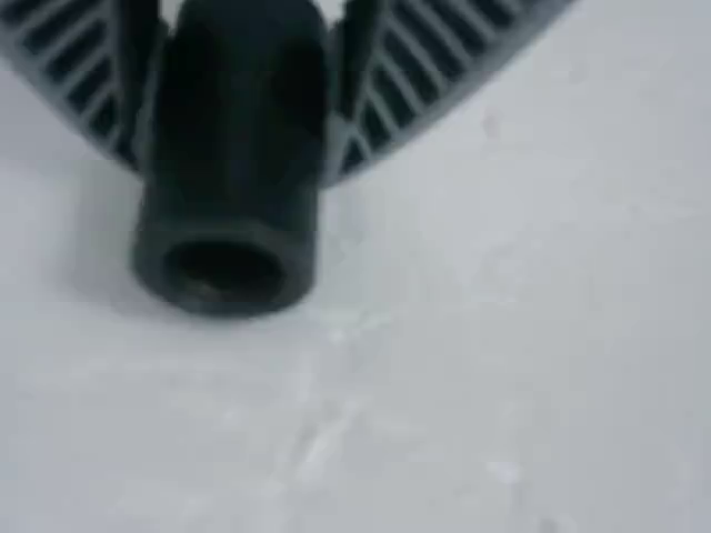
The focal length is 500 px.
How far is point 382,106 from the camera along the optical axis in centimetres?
8.2

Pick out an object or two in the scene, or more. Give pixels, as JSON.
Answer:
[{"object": "black sleeve", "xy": [227, 211]}]
